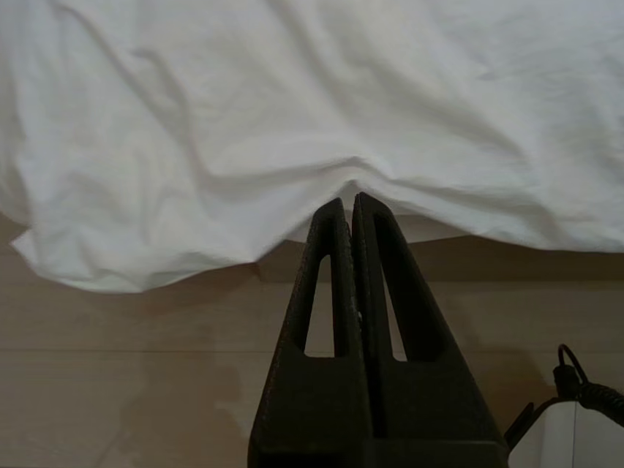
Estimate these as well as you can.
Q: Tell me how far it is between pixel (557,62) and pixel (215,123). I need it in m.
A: 0.261
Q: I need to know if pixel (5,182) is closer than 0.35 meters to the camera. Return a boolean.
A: false
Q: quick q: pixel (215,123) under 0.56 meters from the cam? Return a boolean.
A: true
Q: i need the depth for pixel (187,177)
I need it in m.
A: 0.400
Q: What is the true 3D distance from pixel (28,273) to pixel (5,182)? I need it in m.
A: 0.524
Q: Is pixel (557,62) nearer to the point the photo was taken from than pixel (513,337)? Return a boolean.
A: true
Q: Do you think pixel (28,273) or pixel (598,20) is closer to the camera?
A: pixel (598,20)
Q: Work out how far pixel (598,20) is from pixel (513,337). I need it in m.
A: 0.558
